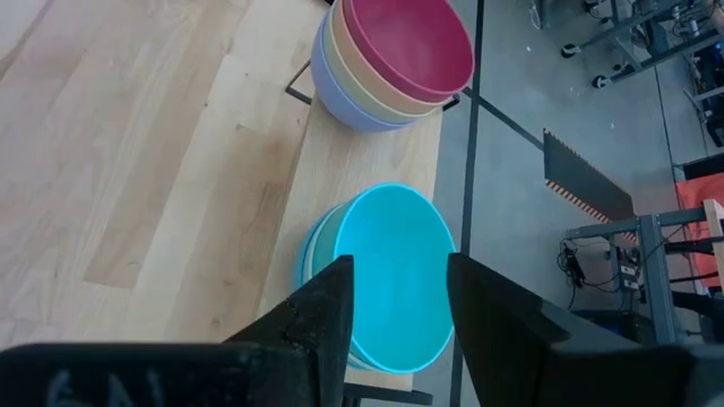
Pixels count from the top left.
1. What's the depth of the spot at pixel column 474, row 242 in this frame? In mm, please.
Around 2034 mm.
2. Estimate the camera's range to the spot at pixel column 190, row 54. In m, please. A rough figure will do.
Around 0.51 m.
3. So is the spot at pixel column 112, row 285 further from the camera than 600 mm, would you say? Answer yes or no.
No.
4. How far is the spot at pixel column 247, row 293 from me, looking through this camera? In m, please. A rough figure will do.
Around 0.48 m.
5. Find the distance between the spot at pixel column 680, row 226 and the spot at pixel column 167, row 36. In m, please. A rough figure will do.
Around 2.90 m.
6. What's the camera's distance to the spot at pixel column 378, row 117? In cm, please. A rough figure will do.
Around 37 cm.
